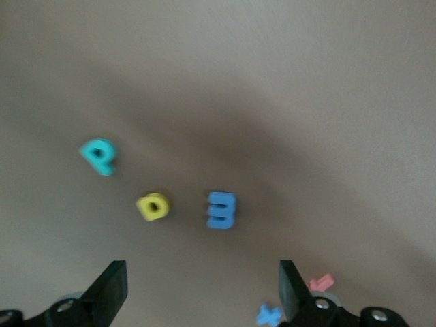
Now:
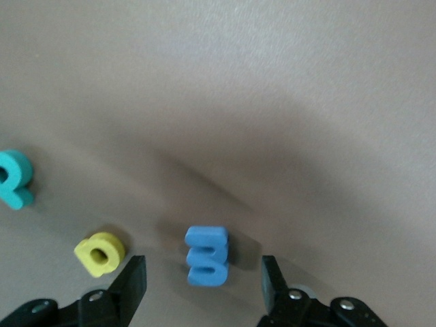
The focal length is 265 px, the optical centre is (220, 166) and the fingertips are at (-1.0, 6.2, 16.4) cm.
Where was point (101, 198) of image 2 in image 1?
[158, 171]
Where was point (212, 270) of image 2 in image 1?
[224, 218]
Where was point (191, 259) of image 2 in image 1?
[211, 211]
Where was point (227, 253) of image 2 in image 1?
[235, 208]
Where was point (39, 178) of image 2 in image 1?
[120, 157]
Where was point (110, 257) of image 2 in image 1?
[160, 208]
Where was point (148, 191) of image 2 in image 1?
[187, 168]
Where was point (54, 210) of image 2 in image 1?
[128, 177]
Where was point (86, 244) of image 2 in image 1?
[146, 199]
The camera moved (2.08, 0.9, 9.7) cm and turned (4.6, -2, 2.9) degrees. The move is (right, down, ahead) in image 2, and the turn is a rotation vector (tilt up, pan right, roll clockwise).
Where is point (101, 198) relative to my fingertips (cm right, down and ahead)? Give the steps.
Same point in image 1: (158, 171)
Lens distortion: small
Without the rotation = (158, 171) rotated by (-4.6, 2, -2.9) degrees = (168, 195)
Shift in x = 168 - 101 = 67 px
Pixels from centre = 168 - 220 = -52 px
Depth = (focal length · move right - pixels from centre · move ahead) / shift = (265 · 2.08 - (-52) · 9.7) / 67 = (551.2 - (-504.4)) / 67 = 1055.6 / 67 = 15.8 cm
Right of the camera = (x - centre x) · depth / focal length = (101 - 220) · 15.8 / 265 = -7.1 cm
Down from the camera = (y - centre y) · depth / focal length = (198 - 166) · 15.8 / 265 = 1.9 cm
Offset = (right, down, depth) - fingertips = (-7.1, 1.9, 15.8) - (-1.0, 6.2, 16.4) = (-6.1, -4.3, -0.6) cm
Between the fingers? no
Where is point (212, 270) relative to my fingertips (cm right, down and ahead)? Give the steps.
Same point in image 1: (224, 218)
Lens distortion: small
Without the rotation = (224, 218) rotated by (-4.6, 2, -2.9) degrees = (237, 240)
Shift in y = 240 - 270 = -30 px
Pixels from centre = 240 - 166 = 74 px
Depth = (focal length · move down - pixels from centre · move ahead) / shift = (265 · 0.9 - 74 · 9.7) / (-30) = (238.5 - 717.8) / (-30) = -479.3 / (-30) = 16.0 cm
Right of the camera = (x - centre x) · depth / focal length = (212 - 220) · 16.0 / 265 = -0.5 cm
Down from the camera = (y - centre y) · depth / focal length = (270 - 166) · 16.0 / 265 = 6.3 cm
Offset = (right, down, depth) - fingertips = (-0.5, 6.3, 16.0) - (-1.0, 6.2, 16.4) = (0.5, 0.1, -0.4) cm
Between the fingers? yes
